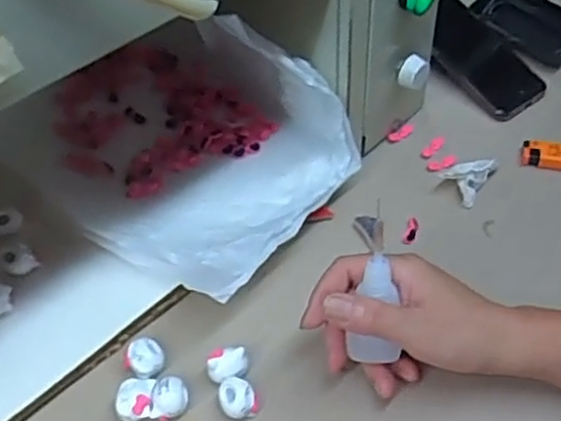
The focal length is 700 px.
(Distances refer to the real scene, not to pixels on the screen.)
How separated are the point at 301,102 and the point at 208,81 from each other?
102 mm

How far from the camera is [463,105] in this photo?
61.8 centimetres

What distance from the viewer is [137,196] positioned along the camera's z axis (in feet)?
1.80

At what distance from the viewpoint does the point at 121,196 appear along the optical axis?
551mm

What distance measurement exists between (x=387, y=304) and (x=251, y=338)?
11.6 centimetres

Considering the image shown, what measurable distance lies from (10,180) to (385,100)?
30.1 cm

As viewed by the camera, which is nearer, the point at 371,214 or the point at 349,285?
the point at 349,285

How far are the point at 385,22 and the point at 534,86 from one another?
0.20m

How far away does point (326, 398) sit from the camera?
455mm

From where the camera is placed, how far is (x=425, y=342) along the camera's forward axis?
0.41m

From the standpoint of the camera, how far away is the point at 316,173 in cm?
55.2

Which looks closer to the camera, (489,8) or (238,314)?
(238,314)

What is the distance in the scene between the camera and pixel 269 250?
483 mm

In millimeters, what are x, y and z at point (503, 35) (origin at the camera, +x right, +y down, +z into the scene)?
(219, -172, 669)

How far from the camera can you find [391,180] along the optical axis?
1.890 ft

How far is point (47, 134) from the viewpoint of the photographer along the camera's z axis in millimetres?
587

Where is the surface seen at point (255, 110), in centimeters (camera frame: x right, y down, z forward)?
(-2.1, -8.6, 59.9)

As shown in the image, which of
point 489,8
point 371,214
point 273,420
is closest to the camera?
point 273,420

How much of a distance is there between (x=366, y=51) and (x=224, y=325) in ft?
0.72

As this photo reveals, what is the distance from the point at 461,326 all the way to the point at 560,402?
9.3 centimetres

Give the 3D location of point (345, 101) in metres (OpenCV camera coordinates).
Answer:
(0.049, -0.082, 0.519)

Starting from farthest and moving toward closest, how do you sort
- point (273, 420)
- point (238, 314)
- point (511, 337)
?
1. point (238, 314)
2. point (273, 420)
3. point (511, 337)

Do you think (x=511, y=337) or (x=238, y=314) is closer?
(x=511, y=337)
